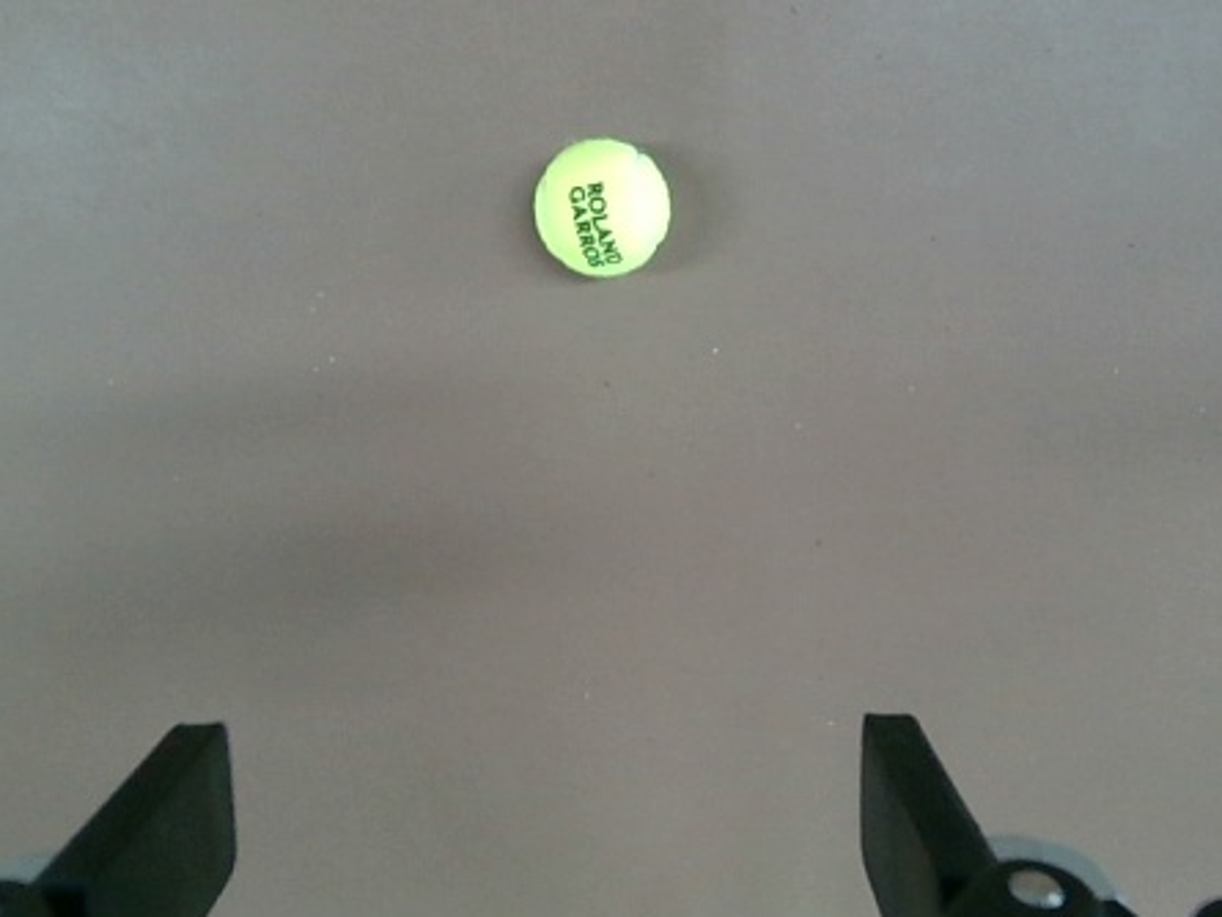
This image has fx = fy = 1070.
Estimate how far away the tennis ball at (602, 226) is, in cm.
54.3
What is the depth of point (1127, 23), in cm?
54.6
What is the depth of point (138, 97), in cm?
56.1
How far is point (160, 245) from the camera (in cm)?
57.6
